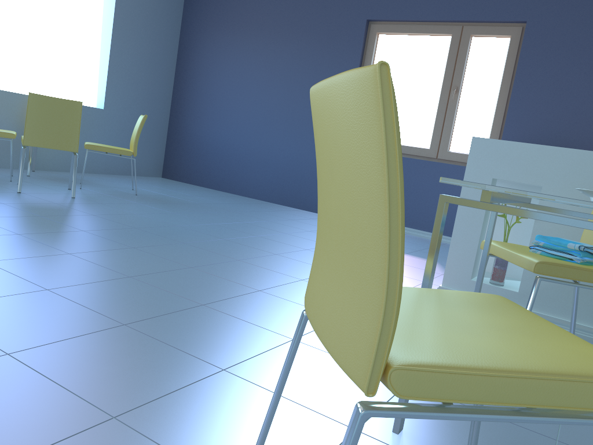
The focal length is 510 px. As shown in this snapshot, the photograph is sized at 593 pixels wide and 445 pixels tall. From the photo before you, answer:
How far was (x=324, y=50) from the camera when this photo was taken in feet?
17.3

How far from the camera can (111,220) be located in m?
3.15

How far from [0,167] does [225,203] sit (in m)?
2.11

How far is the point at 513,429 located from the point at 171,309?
1099 mm

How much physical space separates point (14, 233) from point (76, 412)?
5.53 feet

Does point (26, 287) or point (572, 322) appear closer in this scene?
point (26, 287)

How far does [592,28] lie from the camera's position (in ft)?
13.3

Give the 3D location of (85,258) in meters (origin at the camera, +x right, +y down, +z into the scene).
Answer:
(-0.91, 0.15, 2.21)

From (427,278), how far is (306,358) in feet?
1.80

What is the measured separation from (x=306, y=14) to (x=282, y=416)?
4.97 m

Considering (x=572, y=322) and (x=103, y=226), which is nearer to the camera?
(x=572, y=322)

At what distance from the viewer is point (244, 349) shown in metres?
1.51

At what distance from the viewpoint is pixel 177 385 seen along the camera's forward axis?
1229mm

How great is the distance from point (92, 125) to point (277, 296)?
425 cm

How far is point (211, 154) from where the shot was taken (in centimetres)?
610

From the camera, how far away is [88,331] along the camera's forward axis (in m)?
1.46

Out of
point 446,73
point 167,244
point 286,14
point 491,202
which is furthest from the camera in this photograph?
point 286,14

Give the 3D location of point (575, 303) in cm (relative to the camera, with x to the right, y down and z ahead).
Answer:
(111, 32, 203)

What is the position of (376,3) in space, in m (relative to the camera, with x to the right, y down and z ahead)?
(0.77, -2.13, 4.98)

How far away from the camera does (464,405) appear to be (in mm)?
634

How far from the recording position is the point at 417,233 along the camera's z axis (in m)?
4.83

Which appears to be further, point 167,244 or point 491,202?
point 167,244

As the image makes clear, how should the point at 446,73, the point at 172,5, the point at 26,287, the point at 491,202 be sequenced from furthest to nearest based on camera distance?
the point at 172,5 > the point at 446,73 > the point at 26,287 > the point at 491,202
